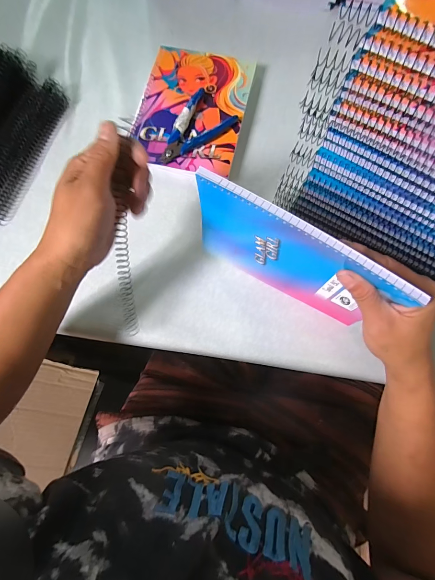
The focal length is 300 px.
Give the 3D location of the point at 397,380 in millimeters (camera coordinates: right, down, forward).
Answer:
(159, 80, 261)

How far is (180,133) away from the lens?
0.391 metres

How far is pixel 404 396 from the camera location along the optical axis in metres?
0.261

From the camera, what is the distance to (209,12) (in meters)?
0.482

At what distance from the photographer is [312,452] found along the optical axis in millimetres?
400

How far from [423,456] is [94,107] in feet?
1.853

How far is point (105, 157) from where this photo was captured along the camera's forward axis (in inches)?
8.98

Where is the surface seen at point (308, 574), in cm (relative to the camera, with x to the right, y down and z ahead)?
(6.5, 20.1, 21.0)

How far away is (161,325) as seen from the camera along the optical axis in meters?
0.353

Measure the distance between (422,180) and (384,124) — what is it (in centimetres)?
6.5

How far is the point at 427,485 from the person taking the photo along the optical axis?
0.818ft

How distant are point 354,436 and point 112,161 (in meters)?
0.438

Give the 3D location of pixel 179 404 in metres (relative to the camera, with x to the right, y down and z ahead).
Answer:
(-0.054, 0.163, 0.421)

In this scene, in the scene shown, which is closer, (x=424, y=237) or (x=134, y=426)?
(x=424, y=237)

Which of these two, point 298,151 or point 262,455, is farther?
point 262,455

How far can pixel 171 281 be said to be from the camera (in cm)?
36.8

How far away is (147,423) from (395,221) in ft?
1.281

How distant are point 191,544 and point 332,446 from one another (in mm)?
279

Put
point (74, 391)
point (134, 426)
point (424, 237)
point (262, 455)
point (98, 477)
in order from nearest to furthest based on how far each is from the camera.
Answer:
point (98, 477) → point (424, 237) → point (262, 455) → point (134, 426) → point (74, 391)

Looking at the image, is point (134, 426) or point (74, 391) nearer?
point (134, 426)

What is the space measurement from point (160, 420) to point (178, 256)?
22.4 cm

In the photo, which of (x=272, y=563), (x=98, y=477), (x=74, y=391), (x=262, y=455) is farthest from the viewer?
(x=74, y=391)

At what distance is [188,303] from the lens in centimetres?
36.1
